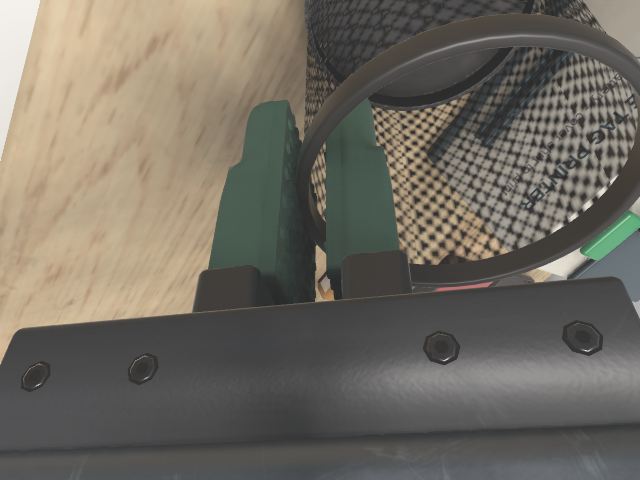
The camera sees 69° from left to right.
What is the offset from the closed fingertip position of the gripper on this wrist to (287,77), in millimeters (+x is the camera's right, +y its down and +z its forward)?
(-15, -49, 80)

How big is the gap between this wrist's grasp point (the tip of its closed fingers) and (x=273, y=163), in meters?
0.031

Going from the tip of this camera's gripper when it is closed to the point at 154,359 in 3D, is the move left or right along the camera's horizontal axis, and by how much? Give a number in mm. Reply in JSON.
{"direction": "left", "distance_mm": 25}

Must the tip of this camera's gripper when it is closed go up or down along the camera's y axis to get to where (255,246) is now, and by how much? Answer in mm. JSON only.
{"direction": "down", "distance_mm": 26}

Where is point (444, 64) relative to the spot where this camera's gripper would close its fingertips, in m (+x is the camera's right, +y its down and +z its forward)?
(0.050, -0.046, 0.058)

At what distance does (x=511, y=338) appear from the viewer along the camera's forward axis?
6.1 cm

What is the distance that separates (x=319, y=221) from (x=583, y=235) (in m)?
0.070

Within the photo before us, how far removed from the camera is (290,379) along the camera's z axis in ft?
0.208

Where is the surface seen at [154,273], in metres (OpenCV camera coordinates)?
(-0.095, 0.019, 0.266)

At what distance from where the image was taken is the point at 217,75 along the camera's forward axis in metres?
0.196

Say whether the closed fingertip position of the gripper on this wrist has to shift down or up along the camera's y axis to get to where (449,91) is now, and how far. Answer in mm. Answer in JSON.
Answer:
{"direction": "up", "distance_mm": 37}

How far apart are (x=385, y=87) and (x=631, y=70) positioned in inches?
4.74

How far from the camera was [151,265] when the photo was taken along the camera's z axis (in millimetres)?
260

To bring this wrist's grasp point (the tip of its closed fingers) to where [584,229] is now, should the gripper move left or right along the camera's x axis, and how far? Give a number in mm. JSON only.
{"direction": "right", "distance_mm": 70}

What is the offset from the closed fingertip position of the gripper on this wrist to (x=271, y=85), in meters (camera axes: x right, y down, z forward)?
(-0.022, -0.045, 0.080)

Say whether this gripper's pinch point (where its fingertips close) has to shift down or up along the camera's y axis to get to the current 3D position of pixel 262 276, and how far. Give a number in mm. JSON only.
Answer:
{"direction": "down", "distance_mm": 31}

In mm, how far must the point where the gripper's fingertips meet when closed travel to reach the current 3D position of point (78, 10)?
105

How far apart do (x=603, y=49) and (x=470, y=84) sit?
11.3cm

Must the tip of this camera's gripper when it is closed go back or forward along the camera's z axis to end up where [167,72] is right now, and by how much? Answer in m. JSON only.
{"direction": "forward", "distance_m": 0.058}

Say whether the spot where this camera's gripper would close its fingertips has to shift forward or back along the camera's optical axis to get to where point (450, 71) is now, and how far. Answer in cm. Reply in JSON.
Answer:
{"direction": "forward", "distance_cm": 6.0}
